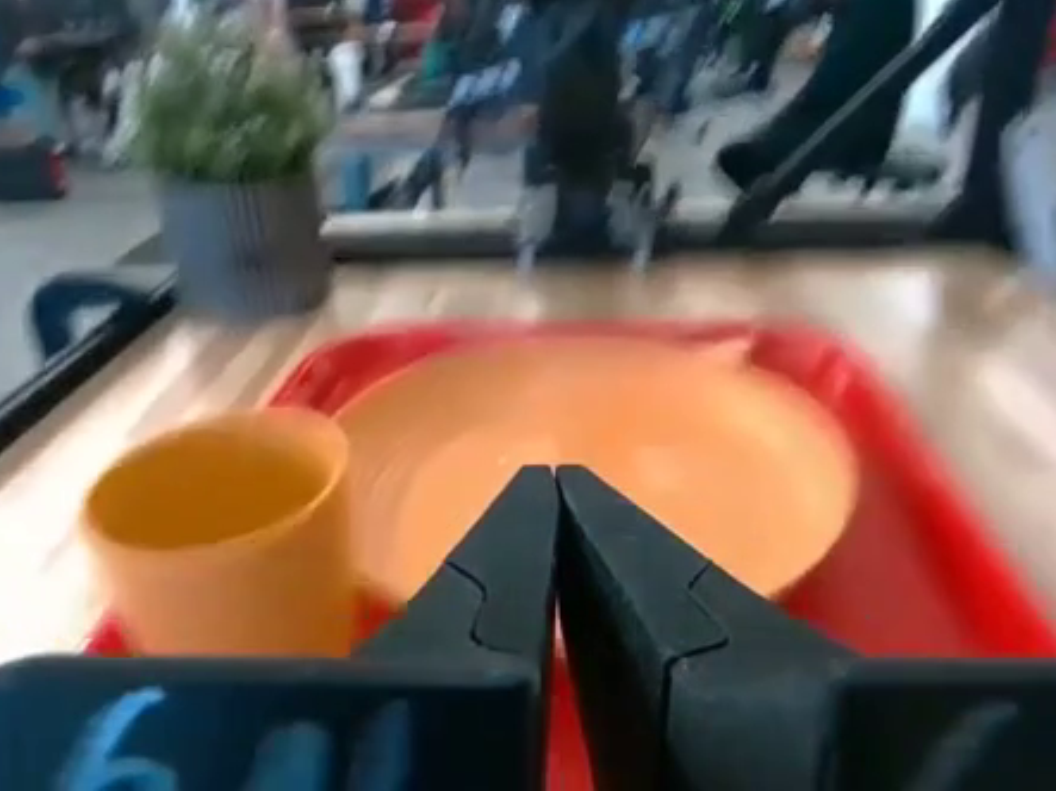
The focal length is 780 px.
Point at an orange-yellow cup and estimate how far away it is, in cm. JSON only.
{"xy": [215, 515], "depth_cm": 26.5}
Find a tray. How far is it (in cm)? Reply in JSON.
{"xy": [909, 592], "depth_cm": 31.6}
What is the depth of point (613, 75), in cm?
54.8
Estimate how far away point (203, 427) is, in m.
0.27
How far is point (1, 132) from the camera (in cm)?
435.5
